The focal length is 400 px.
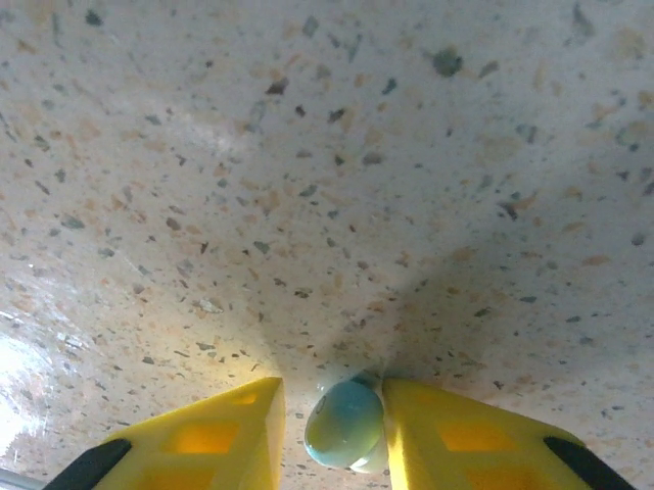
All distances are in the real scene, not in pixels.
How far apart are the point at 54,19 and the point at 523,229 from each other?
2.94 inches

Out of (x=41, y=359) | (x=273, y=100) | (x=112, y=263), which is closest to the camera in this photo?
(x=273, y=100)

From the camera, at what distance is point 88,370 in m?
0.103

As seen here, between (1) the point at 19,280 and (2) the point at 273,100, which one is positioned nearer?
(2) the point at 273,100

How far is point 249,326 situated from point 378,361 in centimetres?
2.9

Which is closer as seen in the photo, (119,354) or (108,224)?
(108,224)

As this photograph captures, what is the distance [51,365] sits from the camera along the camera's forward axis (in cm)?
10.4

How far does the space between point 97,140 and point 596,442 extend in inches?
4.80

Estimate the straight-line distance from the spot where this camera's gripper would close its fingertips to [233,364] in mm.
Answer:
25

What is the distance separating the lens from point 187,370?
0.097m

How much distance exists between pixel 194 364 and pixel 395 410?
4.9cm

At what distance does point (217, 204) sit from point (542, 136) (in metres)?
0.051

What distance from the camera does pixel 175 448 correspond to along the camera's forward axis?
6.6 cm

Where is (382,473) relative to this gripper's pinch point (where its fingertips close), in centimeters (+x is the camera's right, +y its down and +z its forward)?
(1.4, 3.0, 2.1)

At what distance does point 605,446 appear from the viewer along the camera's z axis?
0.093 m

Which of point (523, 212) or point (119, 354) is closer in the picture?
point (523, 212)

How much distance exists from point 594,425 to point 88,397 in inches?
5.08

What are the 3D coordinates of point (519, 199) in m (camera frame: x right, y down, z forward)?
(0.029, -0.008, 0.060)

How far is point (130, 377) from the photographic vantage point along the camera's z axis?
0.336ft

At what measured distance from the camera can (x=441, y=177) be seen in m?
0.060

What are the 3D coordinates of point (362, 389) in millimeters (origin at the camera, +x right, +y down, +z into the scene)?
(7, 30, 86)

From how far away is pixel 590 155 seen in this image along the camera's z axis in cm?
5.5

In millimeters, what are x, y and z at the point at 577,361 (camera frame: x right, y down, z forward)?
(49, 22, 79)

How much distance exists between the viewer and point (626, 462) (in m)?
0.096

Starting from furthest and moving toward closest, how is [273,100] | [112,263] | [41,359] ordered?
[41,359], [112,263], [273,100]

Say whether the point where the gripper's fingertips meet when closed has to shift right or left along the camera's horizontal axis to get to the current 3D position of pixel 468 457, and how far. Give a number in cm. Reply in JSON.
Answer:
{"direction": "right", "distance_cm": 1.9}

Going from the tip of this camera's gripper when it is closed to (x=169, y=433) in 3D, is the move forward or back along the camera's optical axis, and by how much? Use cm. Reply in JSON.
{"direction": "back", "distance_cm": 2.7}
